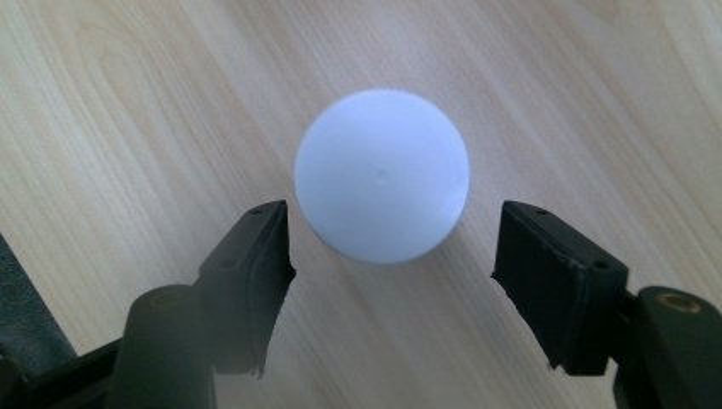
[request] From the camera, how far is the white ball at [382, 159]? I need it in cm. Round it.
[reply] 9 centimeters
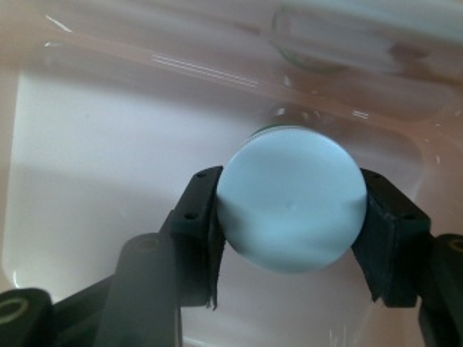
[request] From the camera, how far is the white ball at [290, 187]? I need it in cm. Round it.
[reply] 8 centimeters
